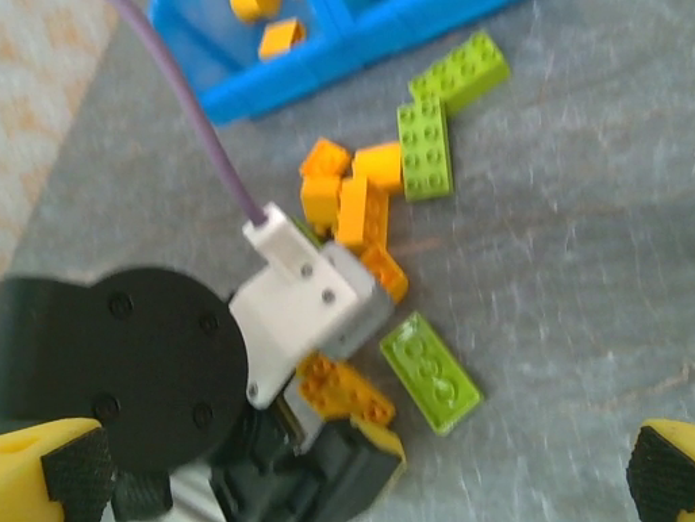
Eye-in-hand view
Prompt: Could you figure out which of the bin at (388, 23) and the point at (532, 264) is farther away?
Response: the bin at (388, 23)

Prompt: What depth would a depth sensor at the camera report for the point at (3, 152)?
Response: 718 mm

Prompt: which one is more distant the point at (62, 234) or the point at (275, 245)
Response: the point at (62, 234)

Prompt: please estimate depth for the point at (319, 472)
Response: 246 mm

